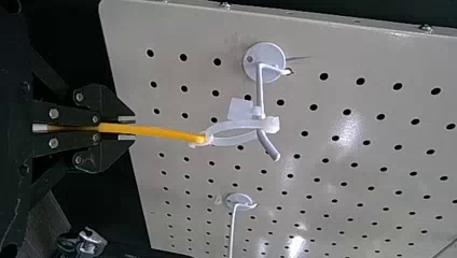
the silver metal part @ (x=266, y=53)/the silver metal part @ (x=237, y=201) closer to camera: silver metal part @ (x=266, y=53)
